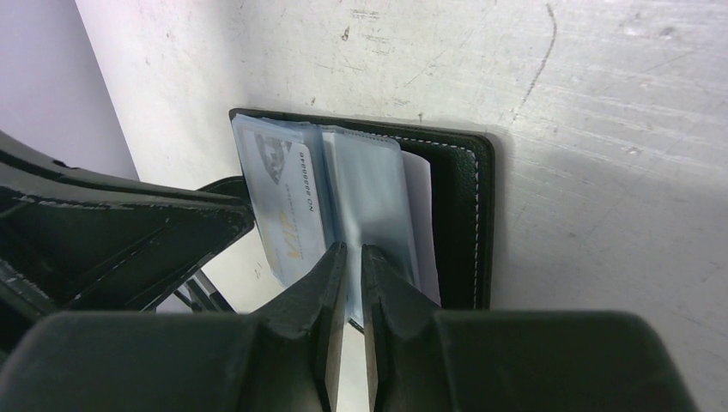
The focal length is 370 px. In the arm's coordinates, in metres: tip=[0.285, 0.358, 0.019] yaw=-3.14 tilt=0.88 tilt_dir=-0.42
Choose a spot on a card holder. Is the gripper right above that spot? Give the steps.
Card holder: at (458, 154)
Spot straight below the gripper: (353, 250)
Gap right in the picture ≈ 0.038 m
Gap up in the picture ≈ 0.053 m
Picture right, in the arm's axes = (cos(yaw), sin(yaw)) = (cos(-3.14), sin(-3.14)) = (-1.000, -0.002)
Picture up, in the arm's axes = (-sin(yaw), cos(yaw)) = (0.002, -1.000)
Move = gap right × picture right + gap up × picture up = 0.038 × (-1.000, -0.002) + 0.053 × (0.002, -1.000) = (-0.038, -0.053) m
New position = tip + move = (0.285, 0.358) + (-0.038, -0.053) = (0.247, 0.305) m
Distance to move = √((-0.038)² + (-0.053)²) = 0.065 m
Lined up (within 0.02 m)? 0.065 ≥ 0.02, so no
